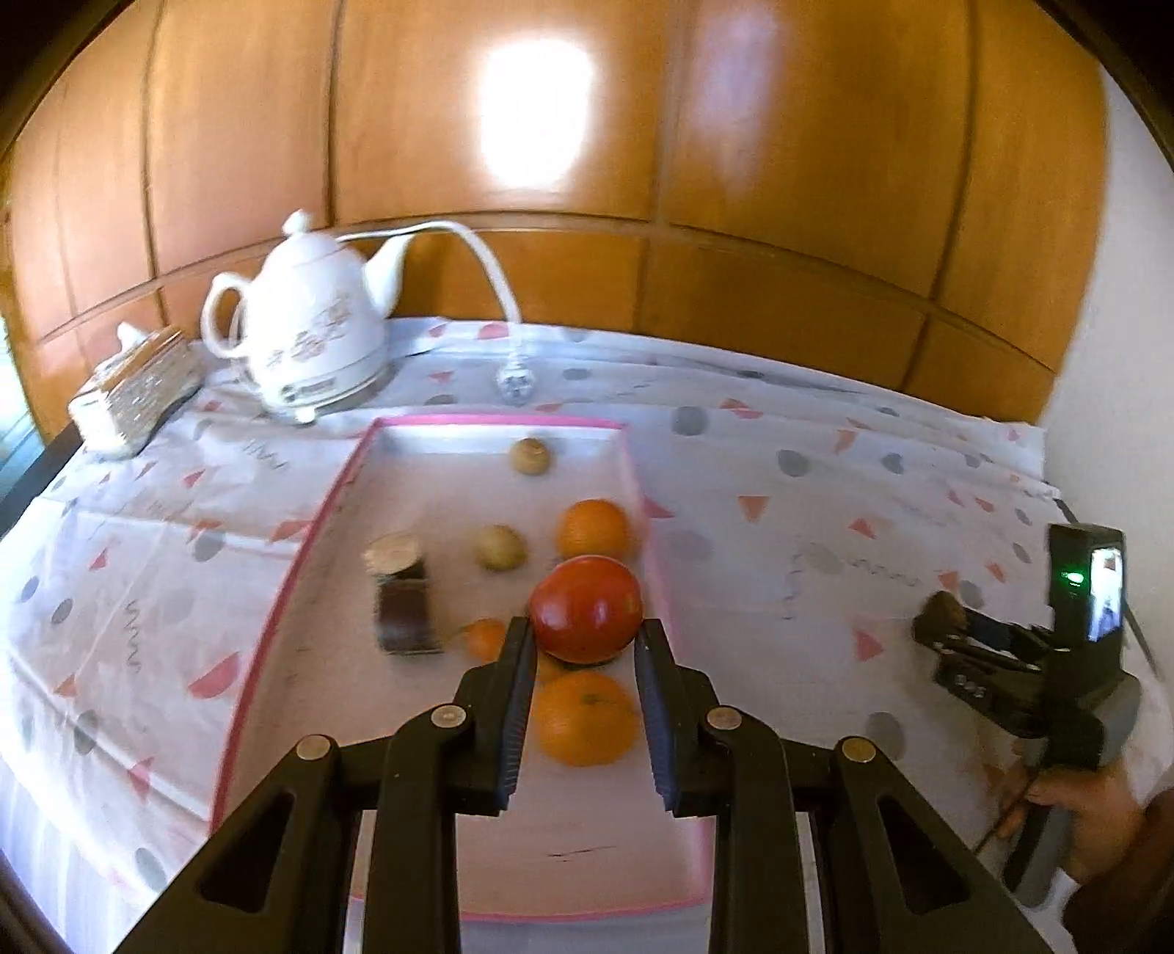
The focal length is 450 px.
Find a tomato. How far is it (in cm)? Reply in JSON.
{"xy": [585, 607], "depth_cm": 11.0}
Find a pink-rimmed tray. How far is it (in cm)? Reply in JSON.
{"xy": [293, 579], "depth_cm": 19.7}
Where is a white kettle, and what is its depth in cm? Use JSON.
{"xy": [308, 330], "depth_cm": 31.8}
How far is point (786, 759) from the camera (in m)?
0.066
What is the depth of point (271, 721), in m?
0.156
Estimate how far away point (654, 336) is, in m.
0.501
